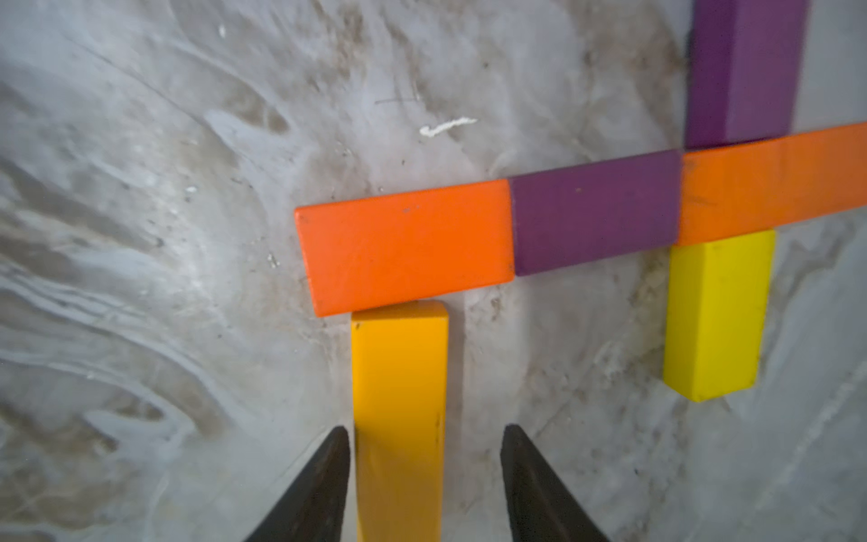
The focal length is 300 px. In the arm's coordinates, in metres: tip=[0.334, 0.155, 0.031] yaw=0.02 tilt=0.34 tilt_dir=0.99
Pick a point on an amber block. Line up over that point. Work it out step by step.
Amber block: at (398, 398)
Going straight down, the gripper lands at: (426, 432)
Offset right in the picture ~ -0.009 m
Offset up in the picture ~ 0.012 m
Picture right, in the arm's axes = (cos(yaw), sin(yaw)) = (cos(0.02), sin(0.02)) = (1.000, 0.020)
Picture up, in the arm's axes = (-sin(yaw), cos(yaw)) = (-0.020, 1.000)
Move = offset right * picture right + offset up * picture up = -0.009 * (1.000, 0.020) + 0.012 * (-0.020, 1.000) = (-0.009, 0.012) m
New position = tip + move = (0.334, 0.155) + (-0.009, 0.012) = (0.325, 0.167) m
Length of the move = sqrt((-0.009)**2 + 0.012**2) = 0.015 m
Lined up before the move (within 0.02 m)? 0.015 < 0.02, so yes
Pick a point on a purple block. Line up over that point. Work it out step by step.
Purple block: at (746, 65)
Going straight down, the gripper lands at: (426, 432)
Offset right in the picture ~ 0.097 m
Offset up in the picture ~ 0.108 m
Picture right, in the arm's axes = (cos(yaw), sin(yaw)) = (cos(0.02), sin(0.02)) = (1.000, 0.020)
Picture up, in the arm's axes = (-sin(yaw), cos(yaw)) = (-0.020, 1.000)
Move = offset right * picture right + offset up * picture up = 0.097 * (1.000, 0.020) + 0.108 * (-0.020, 1.000) = (0.095, 0.110) m
New position = tip + move = (0.334, 0.155) + (0.095, 0.110) = (0.429, 0.265) m
Length of the move = sqrt(0.095**2 + 0.110**2) = 0.145 m
Lined up before the move (within 0.02 m)? 0.145 >= 0.02, so no
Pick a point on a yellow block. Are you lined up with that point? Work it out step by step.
Yellow block: at (717, 314)
Going straight down, the gripper lands at: (426, 432)
Offset right in the picture ~ 0.110 m
Offset up in the picture ~ 0.032 m
Picture right, in the arm's axes = (cos(yaw), sin(yaw)) = (cos(0.02), sin(0.02)) = (1.000, 0.020)
Picture up, in the arm's axes = (-sin(yaw), cos(yaw)) = (-0.020, 1.000)
Move = offset right * picture right + offset up * picture up = 0.110 * (1.000, 0.020) + 0.032 * (-0.020, 1.000) = (0.109, 0.034) m
New position = tip + move = (0.334, 0.155) + (0.109, 0.034) = (0.443, 0.189) m
Length of the move = sqrt(0.109**2 + 0.034**2) = 0.114 m
Lined up (within 0.02 m)? 0.114 >= 0.02, so no
